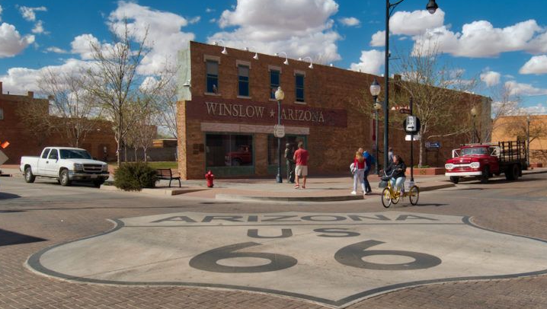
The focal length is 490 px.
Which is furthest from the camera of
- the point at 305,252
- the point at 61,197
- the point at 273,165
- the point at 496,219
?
the point at 273,165

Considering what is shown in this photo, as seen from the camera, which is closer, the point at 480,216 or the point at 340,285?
the point at 340,285

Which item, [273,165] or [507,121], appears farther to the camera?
[507,121]

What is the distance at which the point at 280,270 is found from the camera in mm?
6765

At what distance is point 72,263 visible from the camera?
758 cm

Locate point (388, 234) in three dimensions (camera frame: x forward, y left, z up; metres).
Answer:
(9.57, -2.28, -1.57)

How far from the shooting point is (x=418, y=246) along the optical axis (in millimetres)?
8335

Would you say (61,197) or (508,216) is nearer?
(508,216)

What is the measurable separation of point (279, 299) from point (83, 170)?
20163 millimetres

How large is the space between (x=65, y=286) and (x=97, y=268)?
91 centimetres

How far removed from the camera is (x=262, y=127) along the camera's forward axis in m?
28.4

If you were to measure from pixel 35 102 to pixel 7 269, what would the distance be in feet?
169

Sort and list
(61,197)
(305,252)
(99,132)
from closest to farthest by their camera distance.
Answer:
(305,252)
(61,197)
(99,132)

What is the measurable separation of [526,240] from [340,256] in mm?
3900

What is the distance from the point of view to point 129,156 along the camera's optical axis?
210ft

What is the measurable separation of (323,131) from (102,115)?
19.9 m

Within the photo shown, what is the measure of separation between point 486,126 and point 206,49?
2970 centimetres

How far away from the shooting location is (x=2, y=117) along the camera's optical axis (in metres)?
55.5

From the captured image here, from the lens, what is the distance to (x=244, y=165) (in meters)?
27.8

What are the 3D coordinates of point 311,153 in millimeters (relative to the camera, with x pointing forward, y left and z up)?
(31352, -2497, 81)

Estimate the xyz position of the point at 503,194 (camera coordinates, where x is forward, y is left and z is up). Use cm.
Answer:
(1847, -894, -156)

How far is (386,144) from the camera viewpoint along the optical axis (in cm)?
1963

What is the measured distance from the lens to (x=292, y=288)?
5858 millimetres
